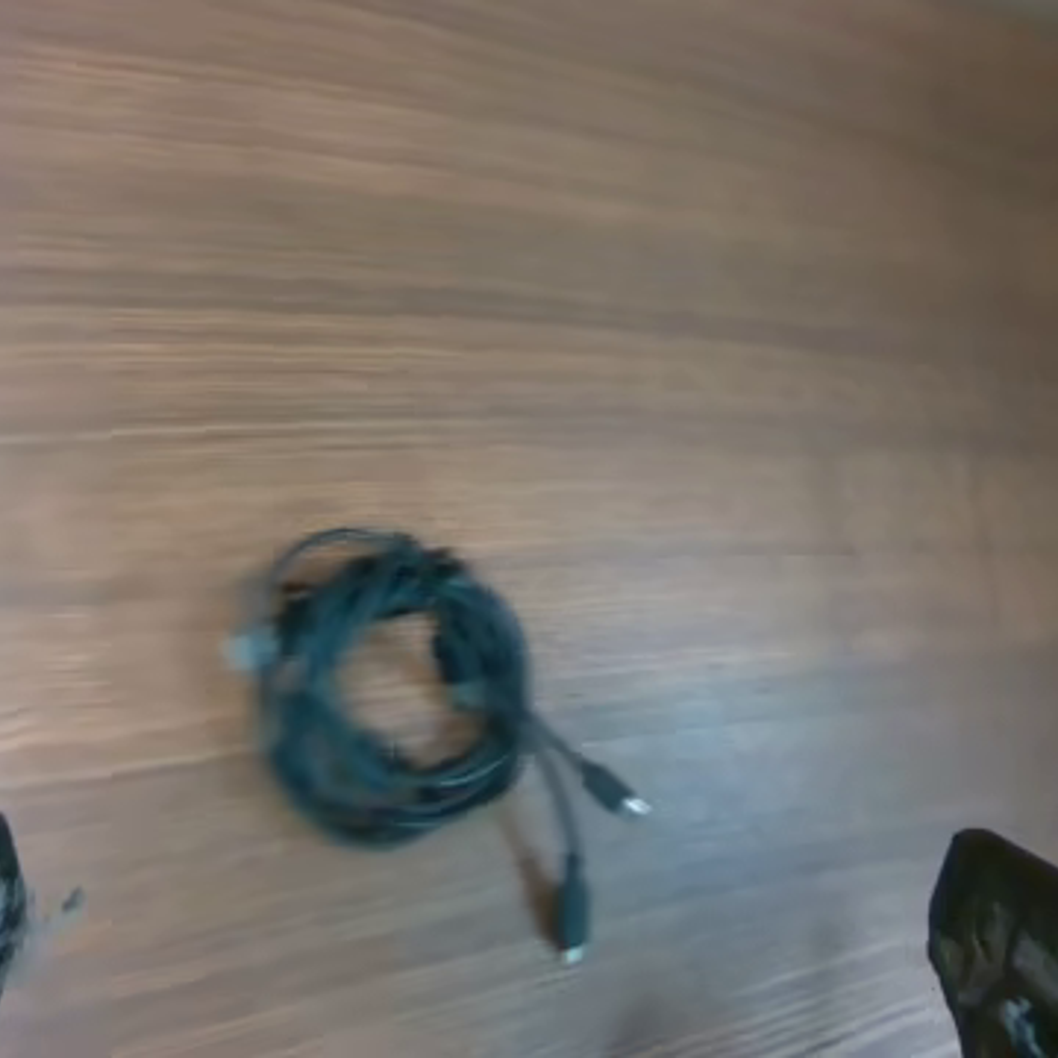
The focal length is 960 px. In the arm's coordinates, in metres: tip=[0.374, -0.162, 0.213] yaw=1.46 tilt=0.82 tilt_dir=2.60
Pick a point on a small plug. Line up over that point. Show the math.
Small plug: pixel (609, 792)
Where the gripper would land: (185, 813)
Offset right in the picture ≈ 0.154 m
Offset up in the picture ≈ 0.008 m
Picture right, in the arm's axes = (cos(yaw), sin(yaw)) = (cos(1.46), sin(1.46)) = (0.111, 0.994)
Picture up, in the arm's axes = (-sin(yaw), cos(yaw)) = (-0.994, 0.111)
Move = offset right * picture right + offset up * picture up = 0.154 * (0.111, 0.994) + 0.008 * (-0.994, 0.111) = (0.009, 0.154) m
Target = tip + move = (0.374, -0.162) + (0.009, 0.154) = (0.383, -0.008) m
Length of the move = sqrt(0.009^2 + 0.154^2) = 0.154 m
Lined up before the move (within 0.02 m)? 0.154 >= 0.02, so no
